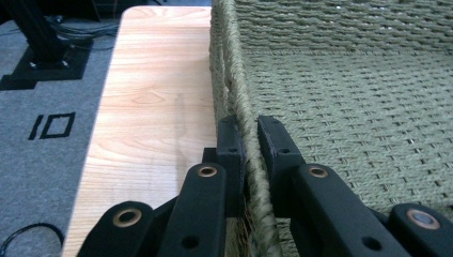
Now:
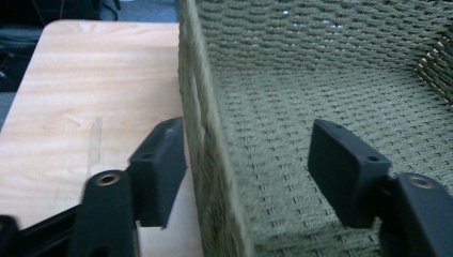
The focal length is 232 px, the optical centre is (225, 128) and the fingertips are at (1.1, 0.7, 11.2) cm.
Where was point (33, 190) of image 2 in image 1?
[133, 155]
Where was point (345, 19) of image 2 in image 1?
out of view
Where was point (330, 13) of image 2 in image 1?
out of view
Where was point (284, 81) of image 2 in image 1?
[320, 62]
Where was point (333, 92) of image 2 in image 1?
[375, 75]
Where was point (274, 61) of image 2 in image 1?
[309, 40]
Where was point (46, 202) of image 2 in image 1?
[144, 167]
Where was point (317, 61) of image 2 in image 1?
[358, 41]
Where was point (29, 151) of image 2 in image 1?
[124, 122]
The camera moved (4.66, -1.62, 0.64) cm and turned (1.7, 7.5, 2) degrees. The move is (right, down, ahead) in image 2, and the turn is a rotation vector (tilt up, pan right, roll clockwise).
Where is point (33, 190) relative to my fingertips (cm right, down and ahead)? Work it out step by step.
Same point in image 1: (133, 155)
Lens distortion: small
Corrected for the turn = (133, 155) rotated by (-1.7, -7.5, -2) degrees = (96, 168)
Parallax in x = 96 - 33 = 63 px
Pixels from centre = 96 - 225 = -129 px
Depth = (focal length * move right - pixels from centre * move ahead) / parallax = (232 * 4.66 - (-129) * 0.64) / 63 = (1081.12 - (-82.56)) / 63 = 1163.68 / 63 = 18.5 cm
Right of the camera: about -15.5 cm
Down from the camera: about 5.0 cm
From the fingertips = (right, down, depth) - fingertips = (-15.5, 5.0, 18.5) - (1.1, 0.7, 11.2) = (-16.6, 4.3, 7.3) cm
Between the fingers? no
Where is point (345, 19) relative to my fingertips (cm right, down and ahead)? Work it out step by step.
Same point in image 1: out of view, so can't triangulate
Depth by eye: about 28.5 cm
Right of the camera: about 14.9 cm
Down from the camera: about -13.4 cm
From the fingertips = (right, down, depth) - fingertips = (14.9, -13.4, 28.5) - (1.1, 0.7, 11.2) = (13.8, -14.1, 17.3) cm
Between the fingers? no
